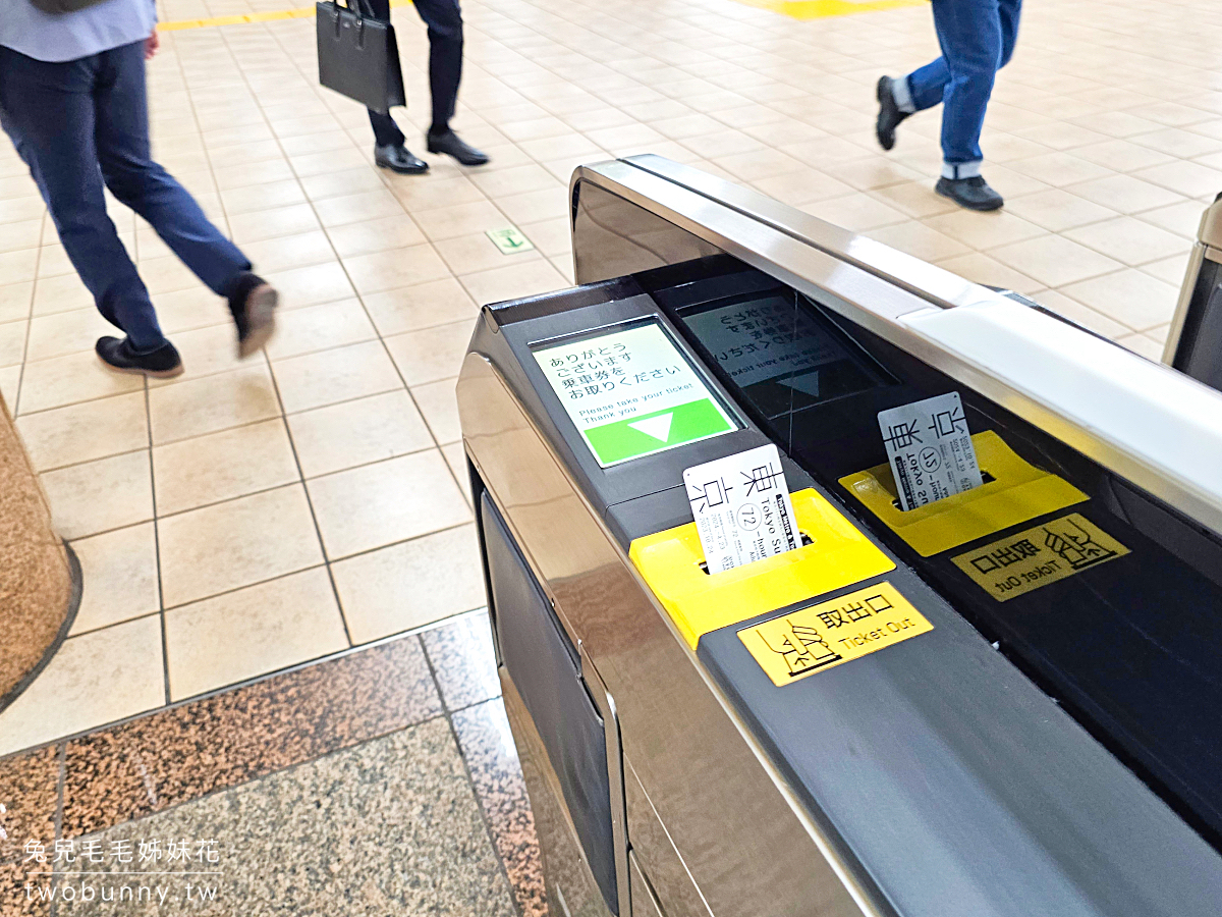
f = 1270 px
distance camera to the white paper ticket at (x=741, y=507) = 73.5 cm
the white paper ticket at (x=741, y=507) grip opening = 5.8 cm
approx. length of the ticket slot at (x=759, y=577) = 13.0 cm
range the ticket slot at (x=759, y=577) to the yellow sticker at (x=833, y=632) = 5.5 cm
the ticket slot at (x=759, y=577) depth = 71.9 cm
